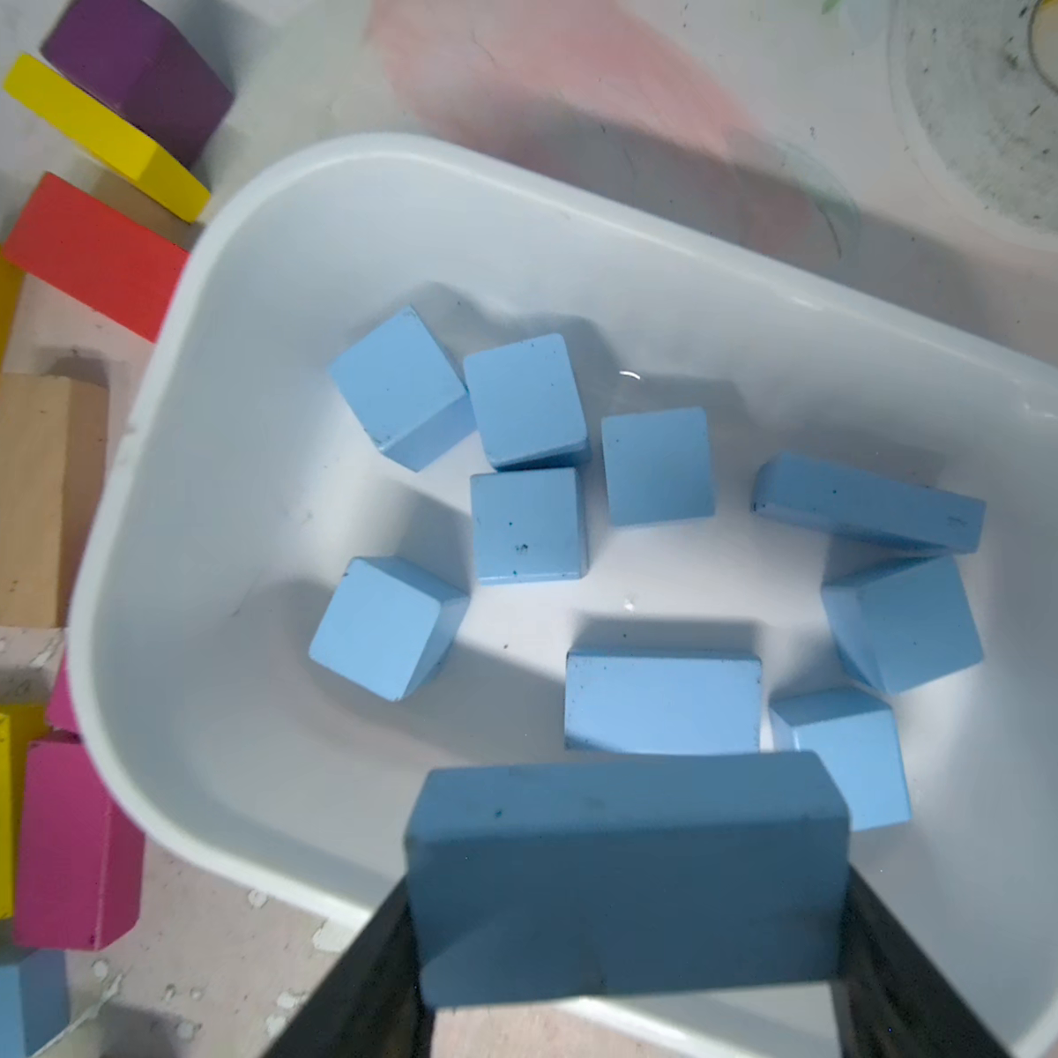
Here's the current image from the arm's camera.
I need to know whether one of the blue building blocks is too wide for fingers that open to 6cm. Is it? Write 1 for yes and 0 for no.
0
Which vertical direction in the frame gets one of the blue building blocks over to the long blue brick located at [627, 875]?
down
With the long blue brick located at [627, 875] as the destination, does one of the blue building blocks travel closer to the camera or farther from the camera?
closer
